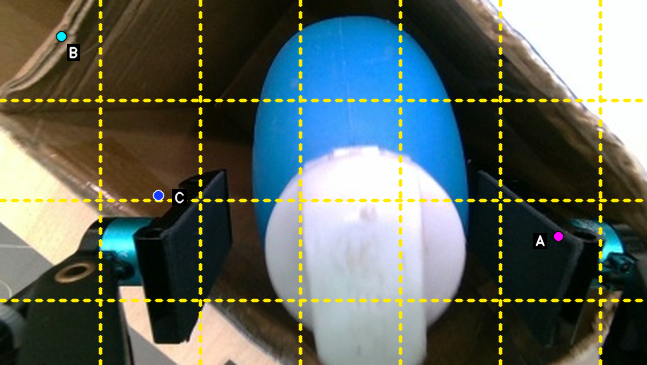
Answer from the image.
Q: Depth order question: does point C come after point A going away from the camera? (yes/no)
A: yes
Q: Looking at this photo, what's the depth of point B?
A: It's about 7.6 cm away.
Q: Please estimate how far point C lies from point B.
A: Estimated: 4.2 cm.
